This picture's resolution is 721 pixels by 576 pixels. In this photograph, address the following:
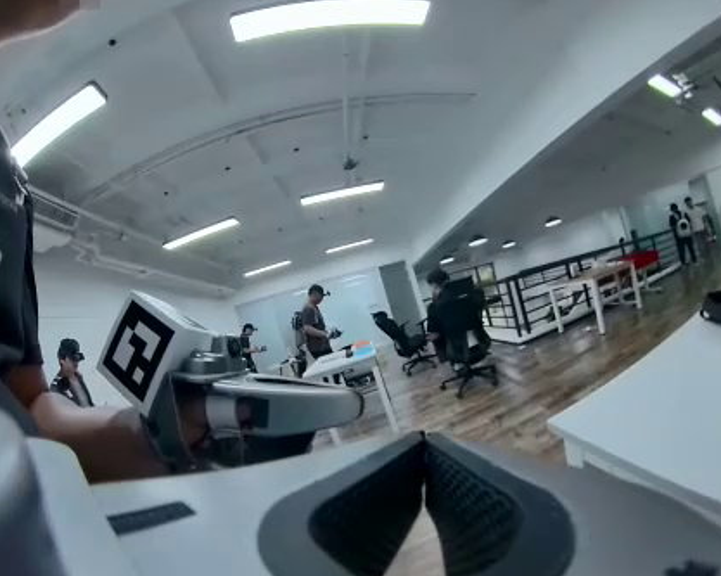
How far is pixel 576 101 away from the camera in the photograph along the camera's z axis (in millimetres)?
1407

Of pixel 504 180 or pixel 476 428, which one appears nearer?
pixel 476 428

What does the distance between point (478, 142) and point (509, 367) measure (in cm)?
296.4

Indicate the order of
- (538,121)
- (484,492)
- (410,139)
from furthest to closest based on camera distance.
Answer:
(410,139)
(538,121)
(484,492)

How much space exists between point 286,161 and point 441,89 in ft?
8.140

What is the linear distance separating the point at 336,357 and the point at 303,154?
10.283ft

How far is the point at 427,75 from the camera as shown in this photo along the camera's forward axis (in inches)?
97.23

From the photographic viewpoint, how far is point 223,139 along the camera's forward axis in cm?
275.3

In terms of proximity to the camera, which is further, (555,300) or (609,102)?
(555,300)

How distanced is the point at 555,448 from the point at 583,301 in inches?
141.38

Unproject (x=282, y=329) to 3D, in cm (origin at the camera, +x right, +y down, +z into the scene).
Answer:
(-174.5, 90.1, 585.6)

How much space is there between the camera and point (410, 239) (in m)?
5.885

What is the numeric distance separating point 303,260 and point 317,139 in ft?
9.534

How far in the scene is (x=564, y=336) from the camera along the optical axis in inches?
107.15

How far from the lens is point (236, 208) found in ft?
15.715

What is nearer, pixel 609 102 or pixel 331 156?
pixel 609 102

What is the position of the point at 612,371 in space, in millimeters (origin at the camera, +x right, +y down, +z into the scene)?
(2057, 693, 1445)

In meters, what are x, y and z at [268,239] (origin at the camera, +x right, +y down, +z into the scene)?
(-2.161, -1.126, 6.187)

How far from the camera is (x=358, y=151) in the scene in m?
4.088

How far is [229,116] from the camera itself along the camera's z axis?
2545 millimetres

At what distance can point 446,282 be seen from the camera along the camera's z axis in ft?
8.034

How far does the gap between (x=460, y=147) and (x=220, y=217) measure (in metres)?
4.409

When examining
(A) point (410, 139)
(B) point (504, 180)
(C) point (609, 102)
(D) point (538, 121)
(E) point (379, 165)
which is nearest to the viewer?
(C) point (609, 102)
